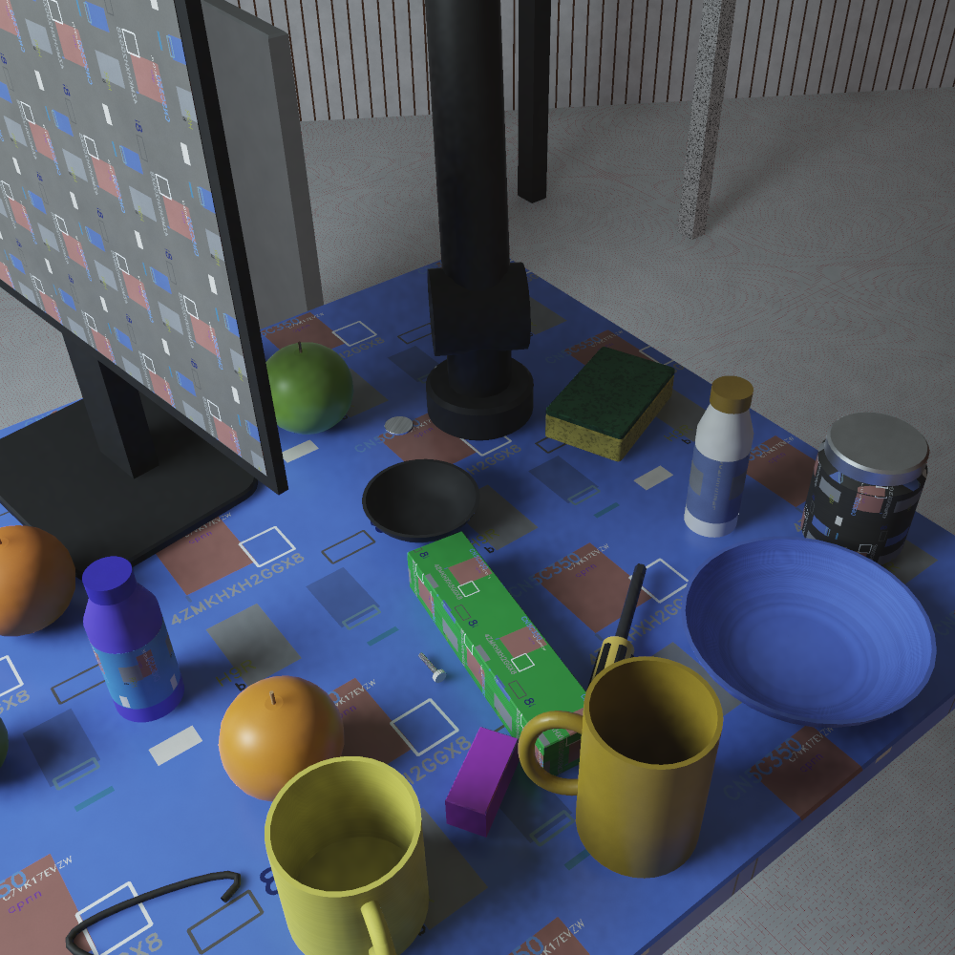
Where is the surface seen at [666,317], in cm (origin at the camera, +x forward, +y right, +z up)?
(269.2, 47.7, 40.5)

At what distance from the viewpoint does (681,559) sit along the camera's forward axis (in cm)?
82.8

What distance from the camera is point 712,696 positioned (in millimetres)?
591

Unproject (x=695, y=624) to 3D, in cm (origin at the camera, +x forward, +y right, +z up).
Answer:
(74.7, 15.3, -10.3)

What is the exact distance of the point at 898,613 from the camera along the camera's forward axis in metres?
0.749

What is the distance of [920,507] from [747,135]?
1829 mm

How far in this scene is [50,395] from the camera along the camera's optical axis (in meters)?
2.488

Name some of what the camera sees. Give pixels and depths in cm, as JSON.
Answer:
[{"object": "sponge", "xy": [609, 403], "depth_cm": 93.0}, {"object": "block", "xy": [482, 781], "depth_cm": 65.0}]

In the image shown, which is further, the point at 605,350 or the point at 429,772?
the point at 605,350

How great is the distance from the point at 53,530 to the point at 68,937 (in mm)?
348

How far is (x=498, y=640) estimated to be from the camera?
0.720m

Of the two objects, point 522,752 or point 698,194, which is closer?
point 522,752

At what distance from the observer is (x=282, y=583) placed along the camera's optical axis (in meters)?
0.817

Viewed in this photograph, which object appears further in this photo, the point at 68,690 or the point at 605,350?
the point at 605,350

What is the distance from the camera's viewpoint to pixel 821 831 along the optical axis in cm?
160.3

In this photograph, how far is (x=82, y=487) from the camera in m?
0.892

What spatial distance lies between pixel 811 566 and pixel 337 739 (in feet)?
1.220

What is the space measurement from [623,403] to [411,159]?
2.706 m
